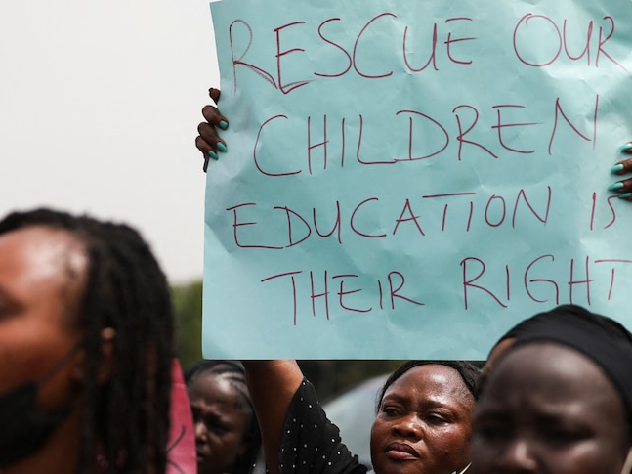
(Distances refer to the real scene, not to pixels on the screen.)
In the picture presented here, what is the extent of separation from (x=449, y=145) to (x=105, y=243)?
3.98 ft

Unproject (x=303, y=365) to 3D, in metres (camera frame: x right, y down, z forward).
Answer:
(-0.14, 1.43, 12.54)

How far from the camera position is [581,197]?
9.81ft

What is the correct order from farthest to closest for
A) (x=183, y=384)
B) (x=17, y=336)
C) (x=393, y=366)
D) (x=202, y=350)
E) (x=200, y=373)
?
(x=393, y=366) > (x=200, y=373) > (x=202, y=350) > (x=183, y=384) > (x=17, y=336)

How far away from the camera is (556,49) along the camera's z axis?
10.1 ft

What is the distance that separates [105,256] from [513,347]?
808 mm

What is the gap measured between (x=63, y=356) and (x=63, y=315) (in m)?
0.08

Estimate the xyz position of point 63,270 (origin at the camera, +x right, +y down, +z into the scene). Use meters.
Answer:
(-0.47, 0.06, 2.11)

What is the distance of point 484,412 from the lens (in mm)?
2076

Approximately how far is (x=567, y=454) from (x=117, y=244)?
3.12ft

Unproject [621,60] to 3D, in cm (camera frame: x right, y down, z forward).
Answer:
(84, -48, 307)

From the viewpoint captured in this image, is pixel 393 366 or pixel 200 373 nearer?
pixel 200 373

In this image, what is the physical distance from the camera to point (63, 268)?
6.92ft

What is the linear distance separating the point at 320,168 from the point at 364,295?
1.25ft

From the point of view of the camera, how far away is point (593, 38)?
307cm

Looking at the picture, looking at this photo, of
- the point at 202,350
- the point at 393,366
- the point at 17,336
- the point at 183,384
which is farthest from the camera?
the point at 393,366

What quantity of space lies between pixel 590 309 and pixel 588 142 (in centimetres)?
45

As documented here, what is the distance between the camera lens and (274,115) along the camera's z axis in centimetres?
319

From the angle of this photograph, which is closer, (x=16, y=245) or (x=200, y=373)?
(x=16, y=245)

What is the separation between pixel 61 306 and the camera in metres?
2.07

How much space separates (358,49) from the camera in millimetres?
3181

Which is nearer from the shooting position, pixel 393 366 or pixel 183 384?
pixel 183 384

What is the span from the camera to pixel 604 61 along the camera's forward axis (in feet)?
10.0
